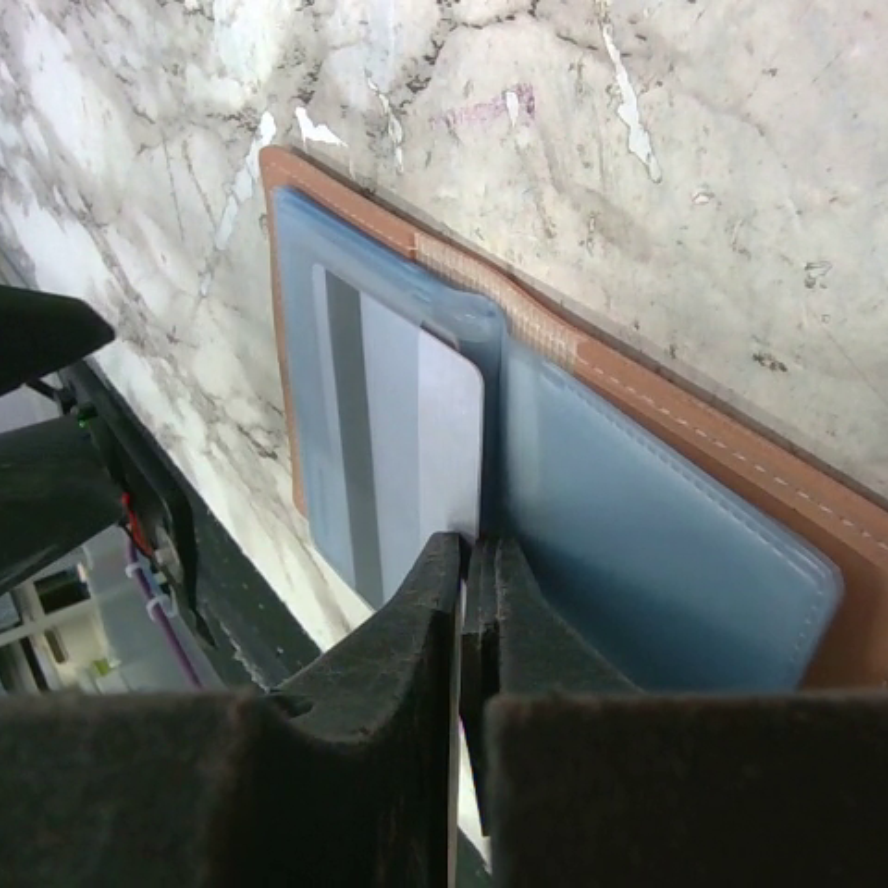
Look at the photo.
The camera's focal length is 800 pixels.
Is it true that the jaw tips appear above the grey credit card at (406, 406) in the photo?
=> no
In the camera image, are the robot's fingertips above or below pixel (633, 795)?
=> above
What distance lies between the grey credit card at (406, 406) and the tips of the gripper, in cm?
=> 2.9 cm
